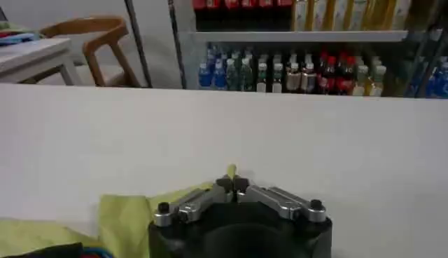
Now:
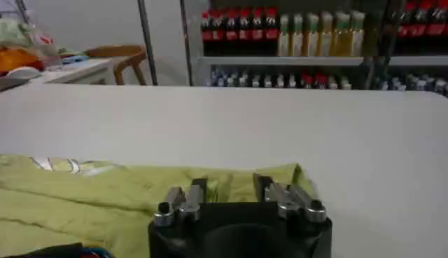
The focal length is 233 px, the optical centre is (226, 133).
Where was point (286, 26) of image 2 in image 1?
out of view
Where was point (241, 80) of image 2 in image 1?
[243, 62]
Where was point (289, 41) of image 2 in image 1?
[308, 8]
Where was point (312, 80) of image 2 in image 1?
[335, 61]
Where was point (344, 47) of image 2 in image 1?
[383, 15]
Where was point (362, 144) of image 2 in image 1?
out of view
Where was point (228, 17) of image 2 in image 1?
out of view
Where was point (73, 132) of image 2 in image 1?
out of view
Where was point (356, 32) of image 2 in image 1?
out of view
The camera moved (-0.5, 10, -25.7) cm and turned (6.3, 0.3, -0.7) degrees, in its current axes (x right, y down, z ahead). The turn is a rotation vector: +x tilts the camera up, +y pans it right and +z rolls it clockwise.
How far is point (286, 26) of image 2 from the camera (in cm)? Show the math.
Same point in image 1: out of view, so can't triangulate
Depth by eye ≈ 120.0 cm
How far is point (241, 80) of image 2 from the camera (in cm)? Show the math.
Same point in image 1: (243, 62)
Lens distortion: small
Without the rotation = (243, 62) rotated by (-6.3, -0.3, 0.7) degrees = (242, 89)
Disparity in y = 89 − 80 = 9 px, too small to triangulate
Depth by eye ≈ 137.3 cm
